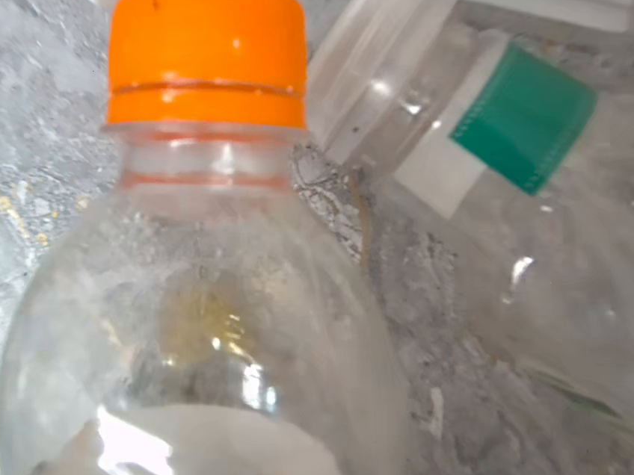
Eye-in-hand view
Of the point at x=449, y=345 and the point at x=590, y=242, nearest the camera position is the point at x=590, y=242.
Of the point at x=463, y=289 and the point at x=334, y=41, nearest the camera position is the point at x=334, y=41.
In camera coordinates, the point at x=441, y=290 has a depth of 149 mm.
The Euclidean distance from the point at x=505, y=379 to the point at x=334, y=41 measures 98 mm.
The range from the camera to the point at x=505, y=379 is 153 mm.
From the look of it, the point at x=579, y=57 is 153 mm from the camera.
A straight line from the point at x=590, y=242 to the point at x=441, y=290 would be 48 mm long.
